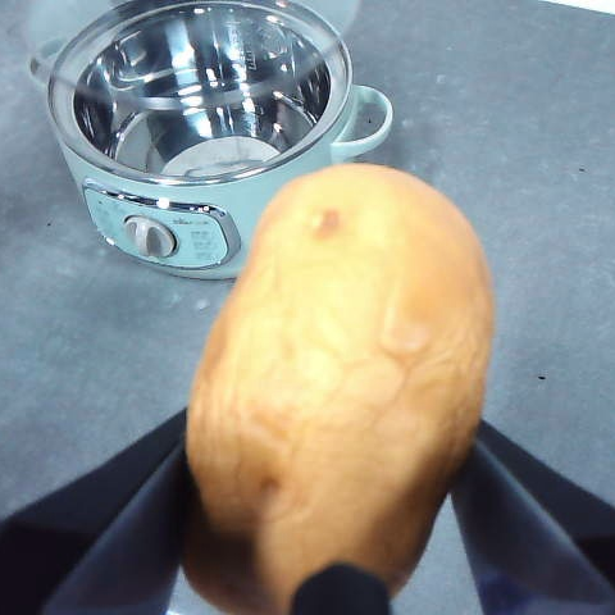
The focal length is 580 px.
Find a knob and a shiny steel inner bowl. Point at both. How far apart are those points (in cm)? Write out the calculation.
Knob: pixel (153, 240), depth ≈ 43.3 cm
Shiny steel inner bowl: pixel (192, 90), depth ≈ 55.1 cm
Gap in the image plane ≈ 15.6 cm
Depth gap = 55.1 - 43.3 = 11.8 cm
Distance = √(gap in the image plane² + depth gap²) = √(15.6² + 11.8²) = 19.6 cm
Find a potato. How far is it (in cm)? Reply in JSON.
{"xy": [338, 391], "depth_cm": 8.3}
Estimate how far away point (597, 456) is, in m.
0.44
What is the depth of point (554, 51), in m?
0.69
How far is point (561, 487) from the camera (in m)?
0.10
